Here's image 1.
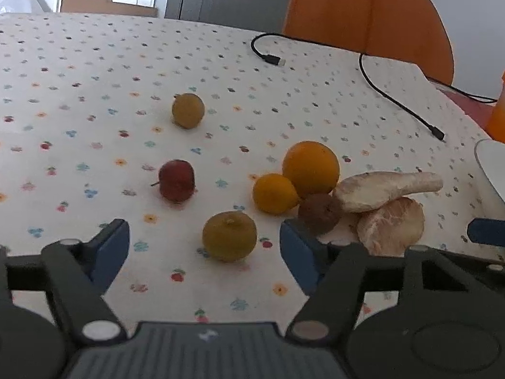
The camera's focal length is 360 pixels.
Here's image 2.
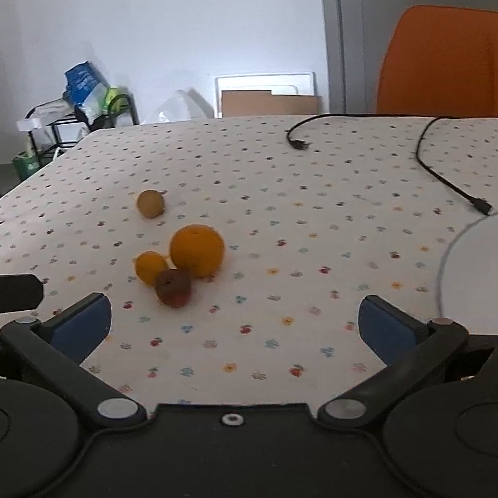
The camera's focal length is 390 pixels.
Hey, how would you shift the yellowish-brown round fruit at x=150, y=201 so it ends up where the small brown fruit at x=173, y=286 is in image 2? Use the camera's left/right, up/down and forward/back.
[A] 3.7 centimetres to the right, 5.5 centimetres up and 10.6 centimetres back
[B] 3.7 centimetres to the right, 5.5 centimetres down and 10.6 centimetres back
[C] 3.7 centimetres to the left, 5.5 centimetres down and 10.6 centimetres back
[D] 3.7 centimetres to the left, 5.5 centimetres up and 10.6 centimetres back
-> B
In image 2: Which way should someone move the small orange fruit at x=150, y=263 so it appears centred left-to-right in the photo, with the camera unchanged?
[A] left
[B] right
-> B
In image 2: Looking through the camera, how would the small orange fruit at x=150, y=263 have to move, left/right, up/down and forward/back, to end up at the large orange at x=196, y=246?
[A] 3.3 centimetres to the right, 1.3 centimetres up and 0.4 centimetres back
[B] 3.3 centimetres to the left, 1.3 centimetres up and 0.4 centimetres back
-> A
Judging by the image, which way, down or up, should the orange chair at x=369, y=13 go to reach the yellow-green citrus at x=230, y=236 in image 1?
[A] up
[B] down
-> B
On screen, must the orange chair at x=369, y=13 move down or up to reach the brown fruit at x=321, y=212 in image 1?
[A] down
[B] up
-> A
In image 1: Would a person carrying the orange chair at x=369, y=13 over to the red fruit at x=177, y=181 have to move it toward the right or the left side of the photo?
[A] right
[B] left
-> B
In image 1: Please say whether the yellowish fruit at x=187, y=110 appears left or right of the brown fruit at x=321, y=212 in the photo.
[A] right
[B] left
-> B
